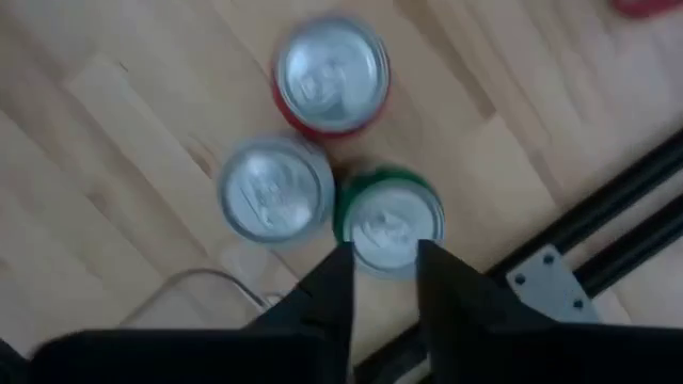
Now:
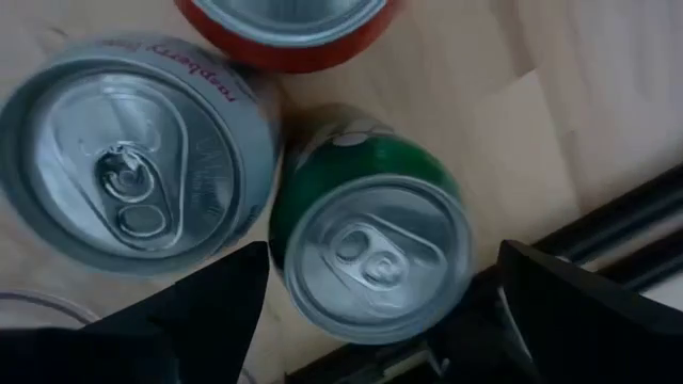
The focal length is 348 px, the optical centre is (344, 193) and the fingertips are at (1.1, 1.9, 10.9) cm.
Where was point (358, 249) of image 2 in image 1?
[380, 223]
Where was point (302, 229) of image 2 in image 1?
[350, 218]
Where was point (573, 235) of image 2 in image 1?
[557, 226]
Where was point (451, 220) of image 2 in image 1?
[430, 205]
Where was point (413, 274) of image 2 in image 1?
[412, 233]
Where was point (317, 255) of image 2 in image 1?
[360, 230]
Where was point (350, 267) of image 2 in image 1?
[378, 234]
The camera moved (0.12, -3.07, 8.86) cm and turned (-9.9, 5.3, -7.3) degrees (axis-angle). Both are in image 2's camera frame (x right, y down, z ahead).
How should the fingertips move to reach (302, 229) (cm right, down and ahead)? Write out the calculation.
Match in image 1: (350, 218)
Lens distortion: small
Without the rotation = (350, 218) rotated by (9.9, -5.3, 7.3) degrees = (318, 156)
Disparity in y = 156 − 229 = -73 px
Pixels from centre = 156 − 193 = -37 px
Depth = (focal length × move down − pixels from centre × move ahead) ÷ disparity = (348 × (-3.07) − (-37) × 8.86) ÷ (-73) = (-1068.36 − (-327.82)) ÷ (-73) = -740.54 ÷ (-73) = 10.1 cm
Right of the camera = (x − centre x) × depth ÷ focal length = (302 − 344) × 10.1 ÷ 348 = -1.2 cm
Down from the camera = (y − centre y) × depth ÷ focal length = (229 − 193) × 10.1 ÷ 348 = 1.0 cm
From the fingertips = (right, down, depth) − fingertips = (-1.2, 1.0, 10.1) − (1.1, 1.9, 10.9) = (-2.3, -0.9, -0.8) cm
Would closing now pinch that exact spot? maybe
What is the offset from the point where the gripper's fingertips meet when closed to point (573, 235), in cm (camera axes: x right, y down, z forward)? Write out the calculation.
Match in image 1: (557, 226)
Lens distortion: small
Without the rotation = (557, 226) rotated by (9.9, -5.3, 7.3) degrees = (512, 189)
Disparity in x = 512 − 573 = -61 px
Pixels from centre = 512 − 344 = 168 px
Depth = (focal length × move right − pixels from centre × move ahead) ÷ disparity = (348 × 0.12 − 168 × 8.86) ÷ (-61) = (41.76 − 1488.48) ÷ (-61) = -1446.72 ÷ (-61) = 23.7 cm
Right of the camera = (x − centre x) × depth ÷ focal length = (573 − 344) × 23.7 ÷ 348 = 15.6 cm
Down from the camera = (y − centre y) × depth ÷ focal length = (235 − 193) × 23.7 ÷ 348 = 2.9 cm
From the fingertips = (right, down, depth) − fingertips = (15.6, 2.9, 23.7) − (1.1, 1.9, 10.9) = (14.5, 1.0, 12.8) cm
Would closing now pinch that exact spot? no
